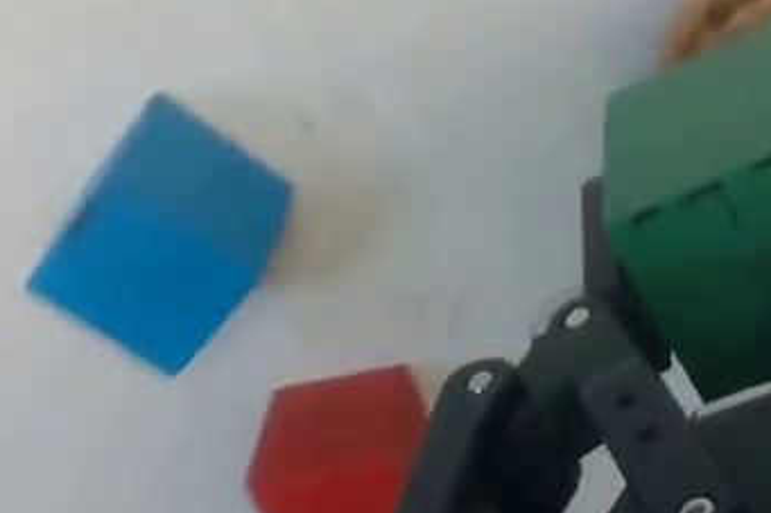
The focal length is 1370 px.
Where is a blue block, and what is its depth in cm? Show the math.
Pixel: (175, 227)
Opposite edges: (107, 332), (232, 144)
Size in pixels = √((232 - 107)² + (332 - 144)²) = 226 px
Actual size ≈ 6.6 cm
Depth = focal length × actual size / size in pixels = 1370 × 6.6 / 226 = 40.0 cm
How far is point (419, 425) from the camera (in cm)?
46.0
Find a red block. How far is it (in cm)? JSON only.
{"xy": [340, 439], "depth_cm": 44.0}
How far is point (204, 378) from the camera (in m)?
0.47
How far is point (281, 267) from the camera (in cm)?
44.1
